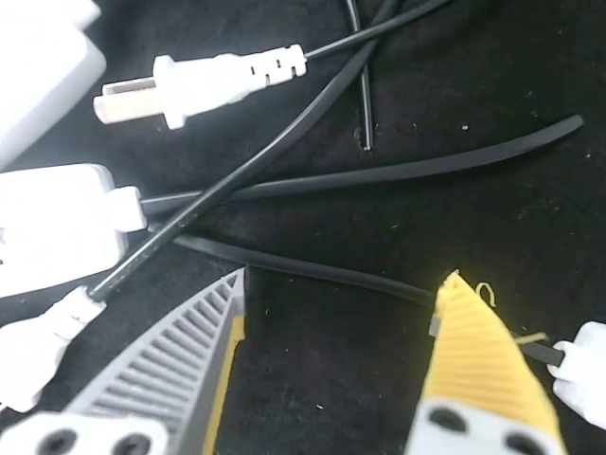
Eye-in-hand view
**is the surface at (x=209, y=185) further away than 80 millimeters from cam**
Yep

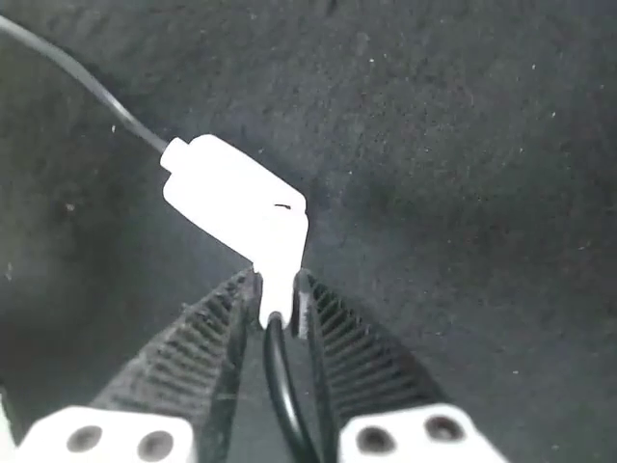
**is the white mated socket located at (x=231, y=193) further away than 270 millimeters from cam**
Nope

